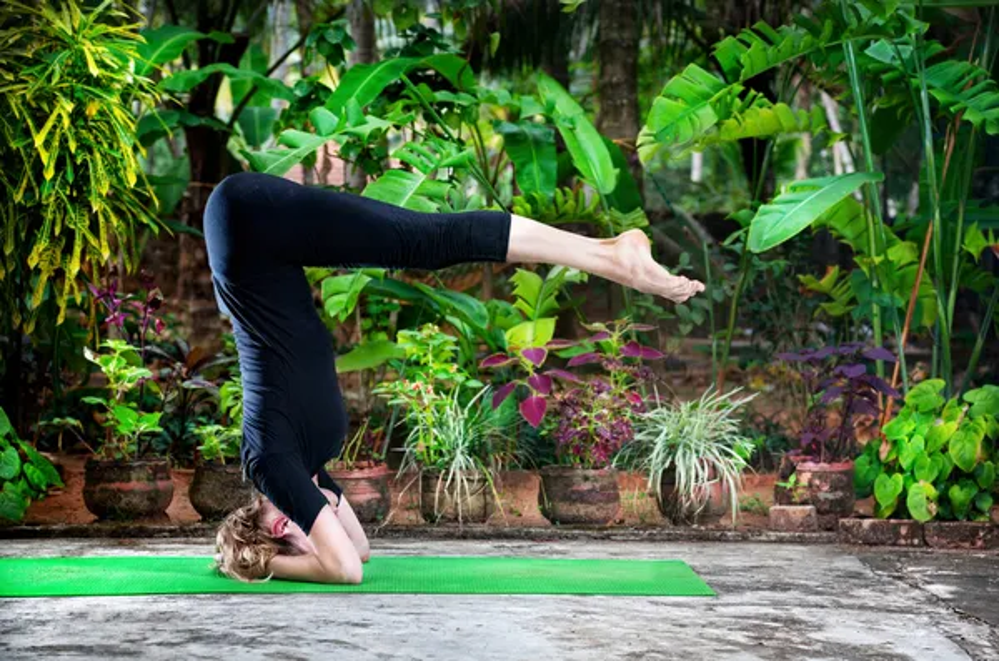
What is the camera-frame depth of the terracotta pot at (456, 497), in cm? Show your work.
Edge pixels: (420, 498), (494, 498)
Actual size across the line of sight ≈ 30.8 cm
Apparent size = 494 − 420 = 74 px
Focal length ≈ 1380 px
Depth = focal length × actual size / apparent size = 1380 × 30.8 / 74 = 574.4 cm
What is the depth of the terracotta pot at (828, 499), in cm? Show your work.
Edge pixels: (825, 462), (825, 530)
Actual size across the line of sight ≈ 28.7 cm
Apparent size = 530 − 462 = 68 px
Depth = focal length × actual size / apparent size = 1380 × 28.7 / 68 = 582.4 cm
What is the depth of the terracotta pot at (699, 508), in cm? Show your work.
Edge pixels: (655, 497), (730, 497)
Actual size across the line of sight ≈ 31.4 cm
Apparent size = 730 − 655 = 75 px
Depth = focal length × actual size / apparent size = 1380 × 31.4 / 75 = 577.8 cm
